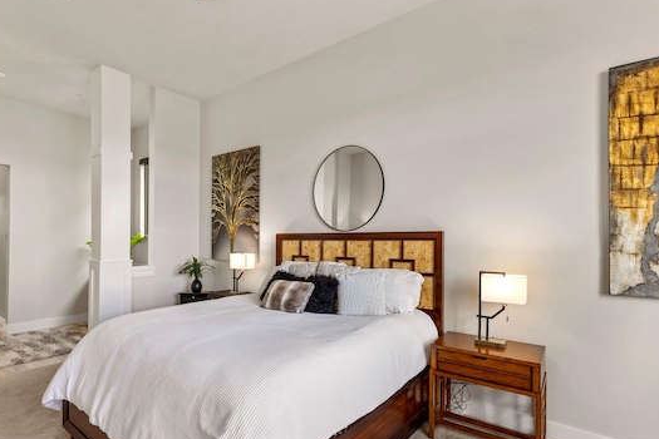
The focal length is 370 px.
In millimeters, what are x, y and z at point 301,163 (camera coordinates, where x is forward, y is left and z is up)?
(3945, 296, 592)

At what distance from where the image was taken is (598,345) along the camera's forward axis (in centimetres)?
231

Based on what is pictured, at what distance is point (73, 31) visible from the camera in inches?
134

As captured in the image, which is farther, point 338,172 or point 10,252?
point 10,252

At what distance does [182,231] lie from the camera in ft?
16.1

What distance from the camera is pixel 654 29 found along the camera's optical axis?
223 cm

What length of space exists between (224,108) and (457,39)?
10.1ft

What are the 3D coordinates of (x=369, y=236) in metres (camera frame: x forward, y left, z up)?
(3.32, -0.36, -0.16)

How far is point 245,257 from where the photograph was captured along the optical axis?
417 centimetres

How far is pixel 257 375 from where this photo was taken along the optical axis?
4.85 ft

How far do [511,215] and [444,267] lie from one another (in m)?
0.63

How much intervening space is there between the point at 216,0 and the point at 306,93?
123cm

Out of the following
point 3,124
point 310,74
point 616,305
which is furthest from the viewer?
point 3,124

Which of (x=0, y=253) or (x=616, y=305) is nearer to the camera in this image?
(x=616, y=305)

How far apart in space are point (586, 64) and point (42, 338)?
650 centimetres

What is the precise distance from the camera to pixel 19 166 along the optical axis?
5.13 meters

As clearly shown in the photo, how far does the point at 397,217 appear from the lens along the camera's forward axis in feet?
10.5

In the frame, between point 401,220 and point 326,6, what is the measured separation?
1881 millimetres

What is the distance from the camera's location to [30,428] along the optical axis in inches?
98.8

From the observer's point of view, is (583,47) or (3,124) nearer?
(583,47)

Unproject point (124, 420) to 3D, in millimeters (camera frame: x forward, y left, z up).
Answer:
(1703, 969, -955)

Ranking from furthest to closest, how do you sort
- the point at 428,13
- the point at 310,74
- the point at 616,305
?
the point at 310,74 > the point at 428,13 > the point at 616,305

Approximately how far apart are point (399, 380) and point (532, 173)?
1668mm
